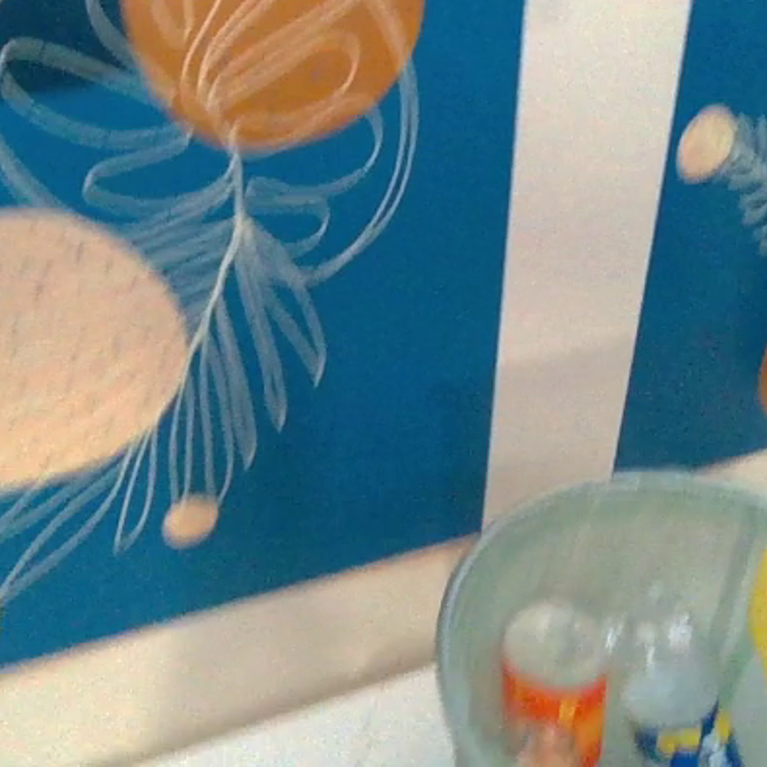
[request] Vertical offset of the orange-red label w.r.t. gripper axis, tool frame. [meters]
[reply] Down 0.297 m.
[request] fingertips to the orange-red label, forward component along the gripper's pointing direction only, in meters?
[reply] 0.201 m.
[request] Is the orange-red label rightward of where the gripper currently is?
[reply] Yes.
